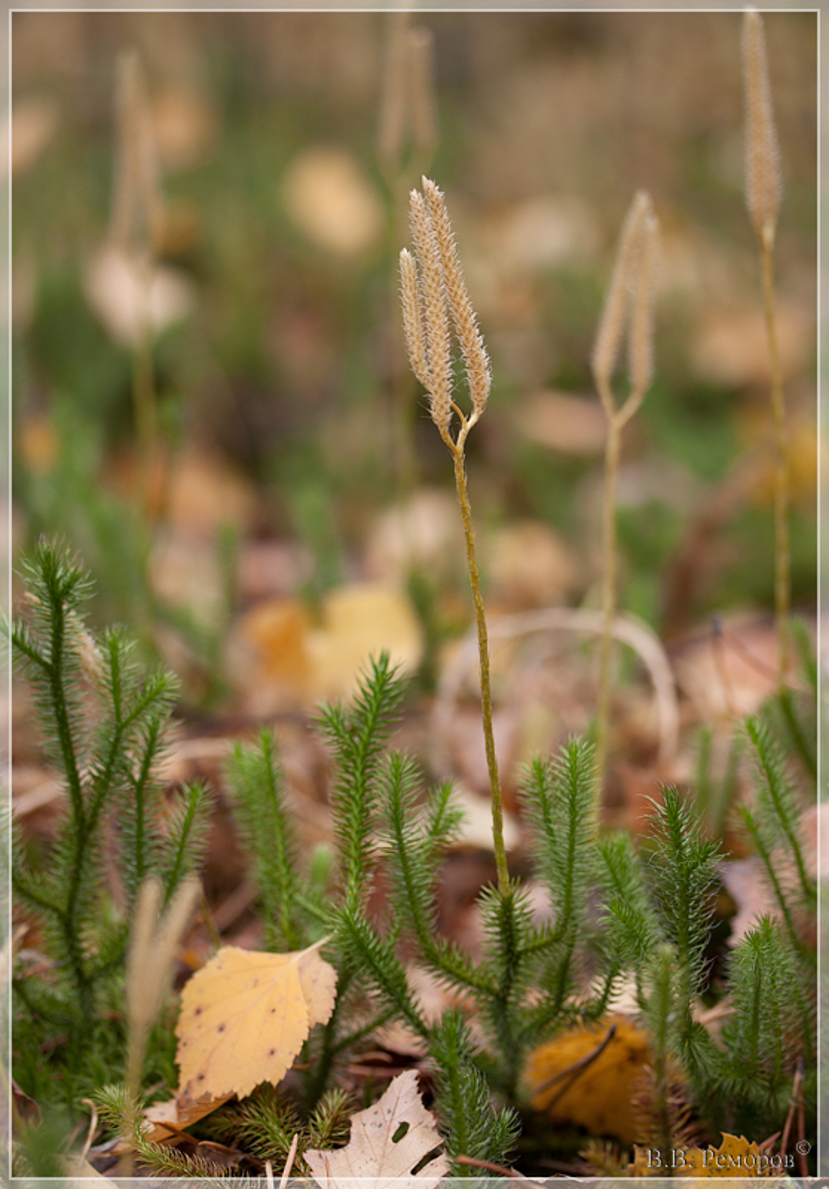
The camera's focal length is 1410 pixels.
Question: The pale dry stalk at x=430, y=363, length end to end? Round it.
Answer: 12 centimetres

Question: The fallen dry leaf at x=320, y=647, length end to end? Round it.
Answer: 6 centimetres

Question: The slender green stem at x=482, y=672, length end to end? Round it.
Answer: 8 centimetres

Question: 6 centimetres of clearance, enough for the small yellow leaf fragment at x=248, y=1018? Return a boolean.
Answer: True

Question: Which one is more distant from the lens: the slender green stem at x=482, y=672 or the fallen dry leaf at x=320, y=647?
Answer: The fallen dry leaf

Question: How far does the pale dry stalk at x=430, y=363 sit from the fallen dry leaf at x=320, y=647? Round it.
Answer: 20 centimetres

